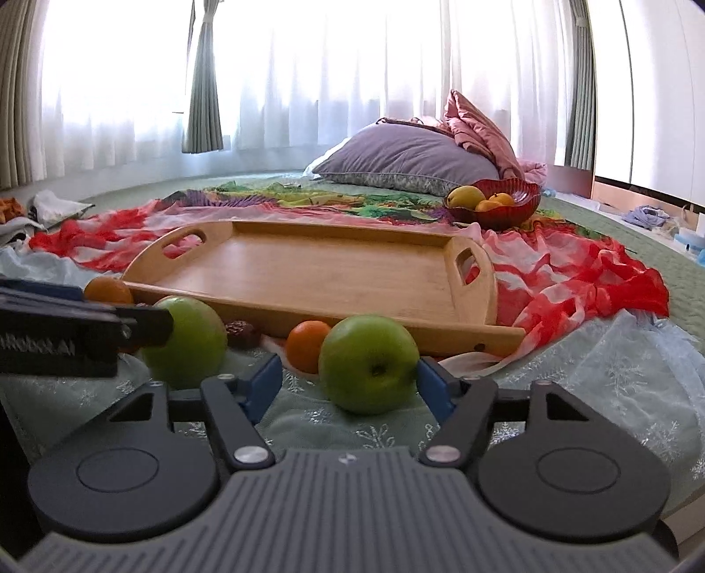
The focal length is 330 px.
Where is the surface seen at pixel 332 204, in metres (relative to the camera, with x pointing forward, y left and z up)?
(0.712, 0.039, 0.170)

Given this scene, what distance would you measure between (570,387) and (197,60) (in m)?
2.079

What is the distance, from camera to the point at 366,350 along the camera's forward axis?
158mm

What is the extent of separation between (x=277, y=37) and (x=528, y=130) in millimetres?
1521

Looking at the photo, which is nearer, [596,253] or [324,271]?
[324,271]

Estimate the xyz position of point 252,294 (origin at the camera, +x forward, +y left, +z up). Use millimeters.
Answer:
(291, 89, -12)

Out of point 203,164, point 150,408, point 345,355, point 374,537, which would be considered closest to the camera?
point 374,537

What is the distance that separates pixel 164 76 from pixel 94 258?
5.371ft

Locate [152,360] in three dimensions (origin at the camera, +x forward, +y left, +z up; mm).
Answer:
(165, 117, -47)

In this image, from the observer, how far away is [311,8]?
139.5 cm

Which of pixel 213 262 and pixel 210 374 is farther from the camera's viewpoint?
pixel 213 262

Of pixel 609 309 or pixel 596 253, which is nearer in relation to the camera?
pixel 609 309

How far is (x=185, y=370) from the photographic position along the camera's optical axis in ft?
0.548

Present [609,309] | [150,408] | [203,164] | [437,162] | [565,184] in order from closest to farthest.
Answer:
[150,408] < [609,309] < [437,162] < [565,184] < [203,164]

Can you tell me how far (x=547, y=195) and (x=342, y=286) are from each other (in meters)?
1.288

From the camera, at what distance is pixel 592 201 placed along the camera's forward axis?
1.256 meters

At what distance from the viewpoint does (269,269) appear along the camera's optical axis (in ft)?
1.129

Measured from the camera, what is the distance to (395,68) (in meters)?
1.486

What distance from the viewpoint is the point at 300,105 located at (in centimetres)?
165.8

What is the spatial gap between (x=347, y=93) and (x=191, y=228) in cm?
155.3

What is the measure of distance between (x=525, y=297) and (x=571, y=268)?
0.557 feet

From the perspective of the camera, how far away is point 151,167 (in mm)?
1449

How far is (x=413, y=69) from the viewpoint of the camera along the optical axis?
1.469 meters
